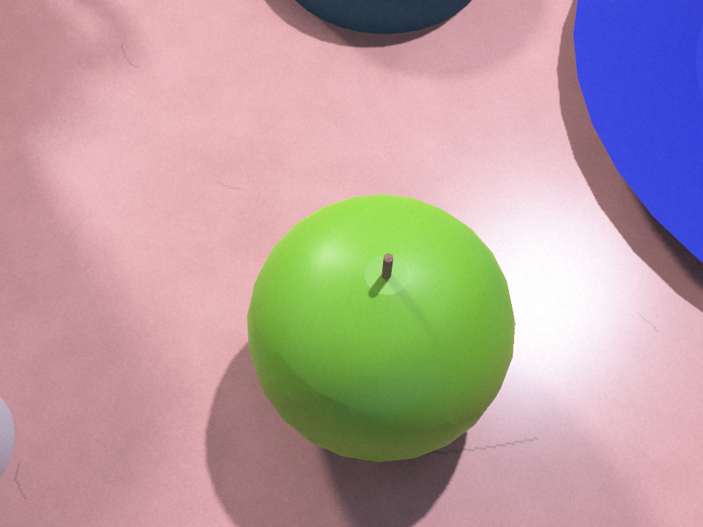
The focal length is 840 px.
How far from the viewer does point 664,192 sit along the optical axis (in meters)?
0.302

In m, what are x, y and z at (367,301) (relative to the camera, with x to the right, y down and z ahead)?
(0.004, 0.010, 0.218)

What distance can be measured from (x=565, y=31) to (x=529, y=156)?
2.57 inches

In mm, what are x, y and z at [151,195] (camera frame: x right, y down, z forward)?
(-75, -25, 315)

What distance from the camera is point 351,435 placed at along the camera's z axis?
0.742ft

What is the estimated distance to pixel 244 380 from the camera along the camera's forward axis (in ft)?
0.931

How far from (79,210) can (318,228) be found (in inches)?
4.75

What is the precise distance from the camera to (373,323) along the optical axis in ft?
0.710

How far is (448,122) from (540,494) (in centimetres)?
14.5

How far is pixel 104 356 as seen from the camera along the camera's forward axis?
28.7 centimetres

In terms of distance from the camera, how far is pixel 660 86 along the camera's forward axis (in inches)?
12.87

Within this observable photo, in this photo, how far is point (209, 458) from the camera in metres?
0.272

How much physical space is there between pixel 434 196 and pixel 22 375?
0.159m

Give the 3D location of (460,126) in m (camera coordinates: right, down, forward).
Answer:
(0.043, -0.054, 0.330)

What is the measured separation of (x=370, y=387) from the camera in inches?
8.54

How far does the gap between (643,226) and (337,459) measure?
0.465 feet

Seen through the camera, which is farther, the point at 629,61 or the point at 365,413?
the point at 629,61

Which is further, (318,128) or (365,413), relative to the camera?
(318,128)

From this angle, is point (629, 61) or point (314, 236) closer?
point (314, 236)

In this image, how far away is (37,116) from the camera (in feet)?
1.081
